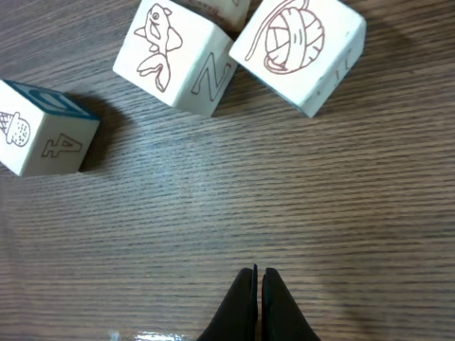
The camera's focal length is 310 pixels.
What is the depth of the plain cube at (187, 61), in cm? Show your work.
True span ≈ 3.8 cm
Endpoints: (128, 32), (227, 82)
Apparent span = √((227 - 128)² + (82 - 32)²) = 111 px
Distance = focal length × true span / apparent span = 310 × 3.8 / 111 = 10.6 cm
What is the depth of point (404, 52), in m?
0.11
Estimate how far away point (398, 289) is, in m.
0.11
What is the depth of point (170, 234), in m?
0.14
